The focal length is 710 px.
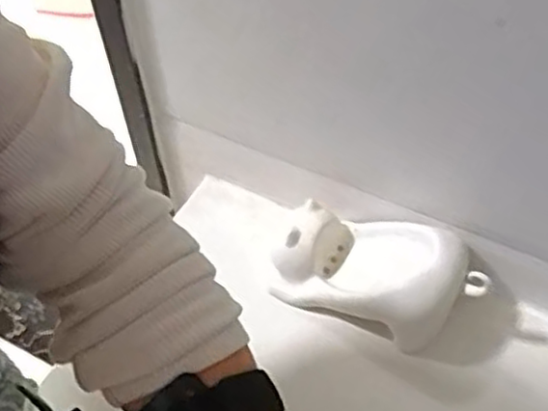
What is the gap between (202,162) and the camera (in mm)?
616

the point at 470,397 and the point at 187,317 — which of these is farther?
the point at 470,397

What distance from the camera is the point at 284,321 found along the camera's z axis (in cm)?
53.3

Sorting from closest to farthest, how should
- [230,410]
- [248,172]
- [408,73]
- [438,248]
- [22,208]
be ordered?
1. [22,208]
2. [230,410]
3. [408,73]
4. [438,248]
5. [248,172]

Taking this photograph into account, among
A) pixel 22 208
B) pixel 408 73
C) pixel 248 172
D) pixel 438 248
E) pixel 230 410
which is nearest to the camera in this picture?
pixel 22 208

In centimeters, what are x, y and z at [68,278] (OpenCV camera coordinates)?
(-9.6, 3.4, 32.9)

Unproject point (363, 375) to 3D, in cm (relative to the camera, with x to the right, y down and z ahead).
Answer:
(6.3, 12.1, 50.6)

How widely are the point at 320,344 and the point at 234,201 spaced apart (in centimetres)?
15.1

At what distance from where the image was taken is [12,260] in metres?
0.323

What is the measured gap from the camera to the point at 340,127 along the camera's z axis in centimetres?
49.3

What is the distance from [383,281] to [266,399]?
184 mm

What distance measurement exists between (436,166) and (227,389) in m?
0.225

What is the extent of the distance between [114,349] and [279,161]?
27.2 centimetres

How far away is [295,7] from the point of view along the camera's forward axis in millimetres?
442

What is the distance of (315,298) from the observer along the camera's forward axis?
20.54 inches

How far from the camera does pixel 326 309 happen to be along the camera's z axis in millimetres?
529

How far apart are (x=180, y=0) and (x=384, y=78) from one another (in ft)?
0.499

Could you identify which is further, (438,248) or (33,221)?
(438,248)

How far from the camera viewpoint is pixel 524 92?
0.403 m

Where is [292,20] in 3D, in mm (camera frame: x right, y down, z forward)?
(12, -117, 448)

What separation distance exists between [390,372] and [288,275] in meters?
0.101

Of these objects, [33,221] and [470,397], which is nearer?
[33,221]

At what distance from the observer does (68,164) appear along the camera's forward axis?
0.302 m
